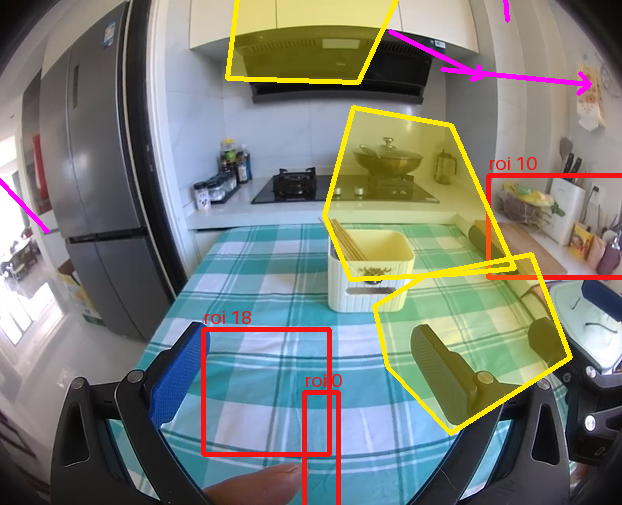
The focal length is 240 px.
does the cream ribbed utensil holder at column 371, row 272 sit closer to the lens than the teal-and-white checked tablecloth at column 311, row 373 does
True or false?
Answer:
False
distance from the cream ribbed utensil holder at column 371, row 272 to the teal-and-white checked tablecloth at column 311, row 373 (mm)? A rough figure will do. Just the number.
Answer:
198
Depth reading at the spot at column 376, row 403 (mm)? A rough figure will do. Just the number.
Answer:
297
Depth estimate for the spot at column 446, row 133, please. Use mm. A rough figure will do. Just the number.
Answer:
1066
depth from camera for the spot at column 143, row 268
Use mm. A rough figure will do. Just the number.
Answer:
878
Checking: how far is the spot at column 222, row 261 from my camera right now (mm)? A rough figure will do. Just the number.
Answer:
649
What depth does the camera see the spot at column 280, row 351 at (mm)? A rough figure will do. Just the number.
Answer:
393
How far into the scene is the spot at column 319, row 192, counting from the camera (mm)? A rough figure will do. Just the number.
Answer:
953
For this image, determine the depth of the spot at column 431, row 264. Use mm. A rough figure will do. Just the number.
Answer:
590
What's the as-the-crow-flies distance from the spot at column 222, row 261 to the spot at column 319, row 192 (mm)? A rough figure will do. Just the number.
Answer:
500
